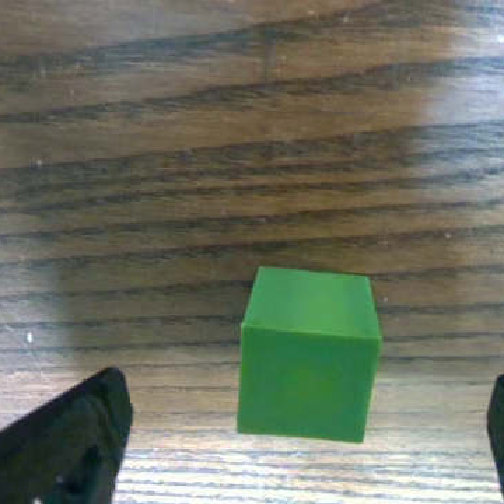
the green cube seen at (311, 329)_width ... 2.5 centimeters
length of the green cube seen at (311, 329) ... 3.5 centimeters
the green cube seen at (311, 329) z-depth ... 8.4 centimeters
